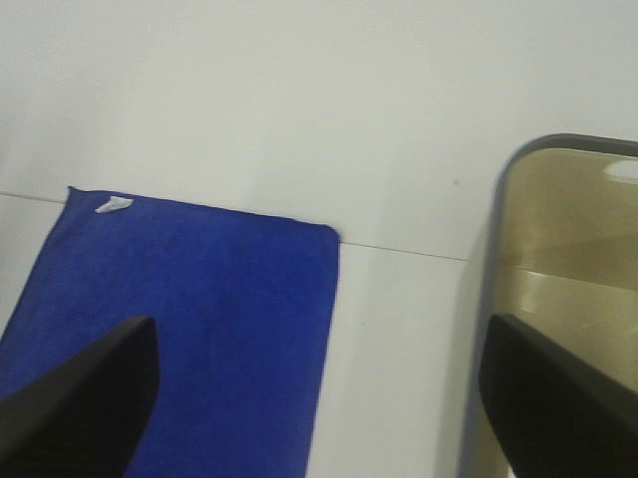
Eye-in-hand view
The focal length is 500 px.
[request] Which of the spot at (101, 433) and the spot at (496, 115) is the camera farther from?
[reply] the spot at (496, 115)
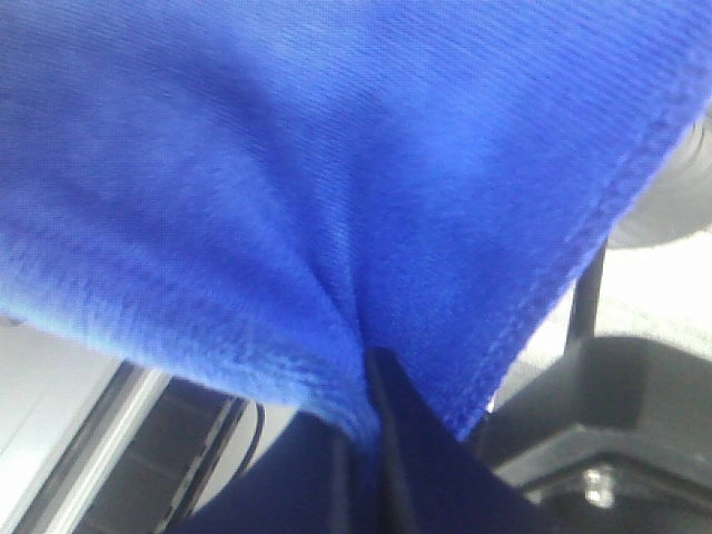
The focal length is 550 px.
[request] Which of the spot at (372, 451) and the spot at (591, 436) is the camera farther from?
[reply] the spot at (591, 436)
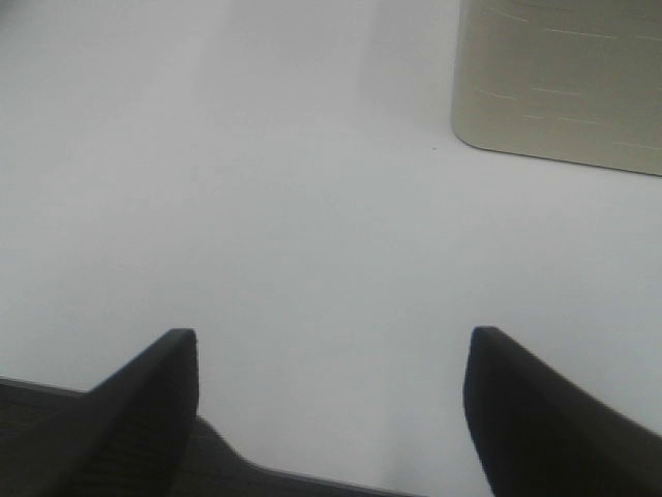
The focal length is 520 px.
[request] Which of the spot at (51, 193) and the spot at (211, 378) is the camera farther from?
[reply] the spot at (51, 193)
